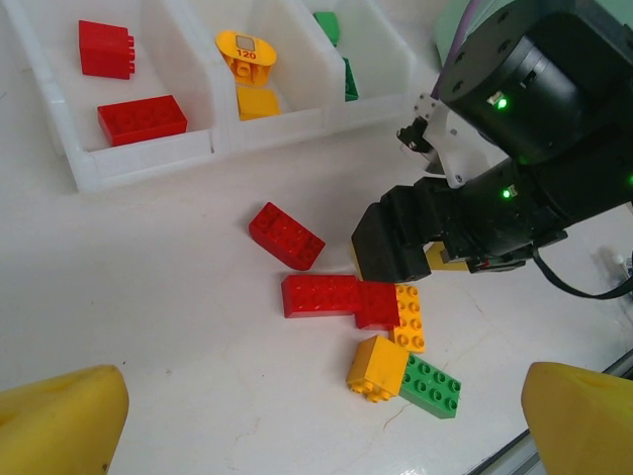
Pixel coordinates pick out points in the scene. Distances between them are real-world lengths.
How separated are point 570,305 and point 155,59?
1.774 ft

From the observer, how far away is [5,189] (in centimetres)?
28.9

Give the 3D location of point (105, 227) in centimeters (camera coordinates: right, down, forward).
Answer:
(-16.2, -0.7, 30.5)

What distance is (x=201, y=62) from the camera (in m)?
0.31

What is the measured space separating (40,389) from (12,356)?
0.22 meters

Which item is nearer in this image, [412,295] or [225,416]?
[225,416]

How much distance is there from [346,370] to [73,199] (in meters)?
0.26

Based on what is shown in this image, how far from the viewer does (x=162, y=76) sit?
380 millimetres

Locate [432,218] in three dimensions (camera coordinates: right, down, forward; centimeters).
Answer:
(7.6, -1.2, 26.1)

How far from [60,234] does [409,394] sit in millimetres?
299

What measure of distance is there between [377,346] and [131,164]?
0.771 feet

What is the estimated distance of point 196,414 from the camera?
273 mm

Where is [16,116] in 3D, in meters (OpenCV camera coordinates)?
(-0.240, -0.097, 0.316)

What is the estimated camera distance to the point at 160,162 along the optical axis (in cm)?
30.8

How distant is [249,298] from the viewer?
0.33 meters

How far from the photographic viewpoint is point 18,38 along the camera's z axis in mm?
262

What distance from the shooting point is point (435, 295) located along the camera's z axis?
40.4cm

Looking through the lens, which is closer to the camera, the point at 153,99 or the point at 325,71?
the point at 153,99

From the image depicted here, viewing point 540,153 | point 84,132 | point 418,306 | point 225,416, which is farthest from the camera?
point 418,306

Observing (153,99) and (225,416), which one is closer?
(225,416)

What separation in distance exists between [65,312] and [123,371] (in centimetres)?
5.7

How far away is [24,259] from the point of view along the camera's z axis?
10.78 inches

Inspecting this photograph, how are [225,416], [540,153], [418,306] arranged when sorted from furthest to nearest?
[418,306], [225,416], [540,153]
